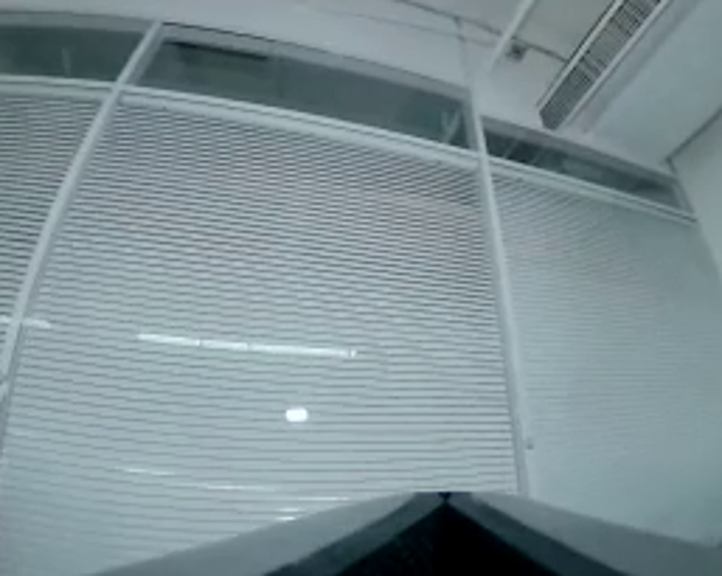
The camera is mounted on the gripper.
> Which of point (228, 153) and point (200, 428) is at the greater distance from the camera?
point (228, 153)
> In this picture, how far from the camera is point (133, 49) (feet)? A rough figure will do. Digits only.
5
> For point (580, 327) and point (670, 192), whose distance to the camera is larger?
point (670, 192)
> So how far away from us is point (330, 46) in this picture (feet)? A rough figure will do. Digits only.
5
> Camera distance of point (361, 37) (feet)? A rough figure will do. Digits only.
6
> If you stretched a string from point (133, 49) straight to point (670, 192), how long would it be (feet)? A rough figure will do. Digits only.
9
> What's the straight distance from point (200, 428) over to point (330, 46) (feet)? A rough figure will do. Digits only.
5
